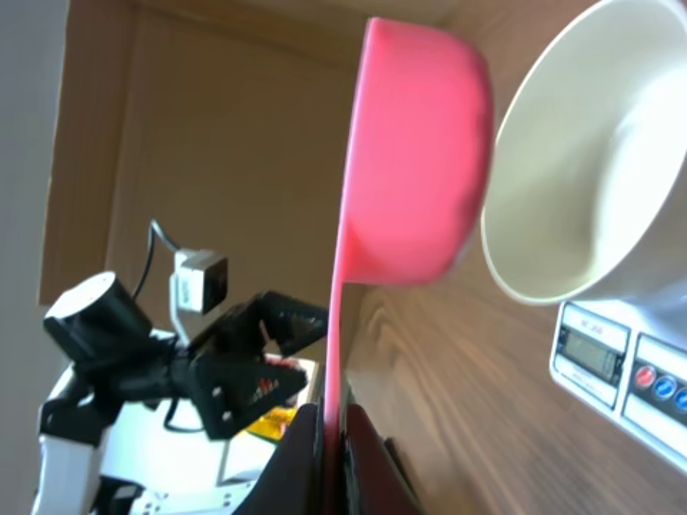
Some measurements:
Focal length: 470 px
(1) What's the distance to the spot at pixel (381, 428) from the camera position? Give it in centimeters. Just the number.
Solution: 78.1
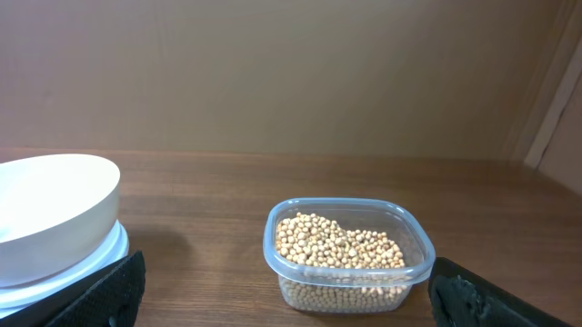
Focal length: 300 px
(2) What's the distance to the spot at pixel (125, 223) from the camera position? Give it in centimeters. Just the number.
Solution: 40.5
